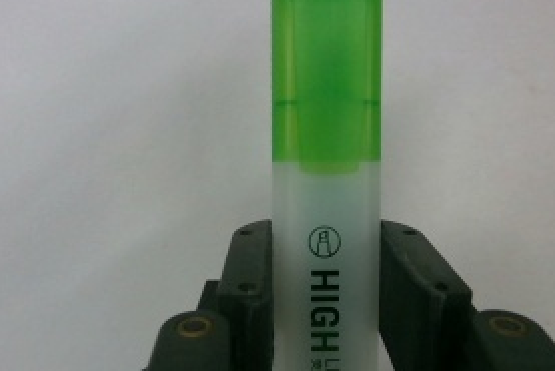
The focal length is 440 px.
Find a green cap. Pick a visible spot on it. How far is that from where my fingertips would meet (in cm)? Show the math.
Where the fingertips would meet: at (325, 255), depth ≈ 11.4 cm
Green cap: at (325, 15), depth ≈ 8.0 cm
Ahead = object depth - fingertip depth = 8.0 - 11.4 = -3.4 cm
Right of the fingertips ≈ -0.3 cm
Down from the fingertips ≈ -4.7 cm
Straight-line distance = sqrt(ahead^2 + right^2 + down^2) = sqrt((-3.4)^2 + (-0.3)^2 + (-4.7)^2) = 5.8 cm
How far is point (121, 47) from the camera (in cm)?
16.4
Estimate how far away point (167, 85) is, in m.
0.161
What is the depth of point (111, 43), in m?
0.164
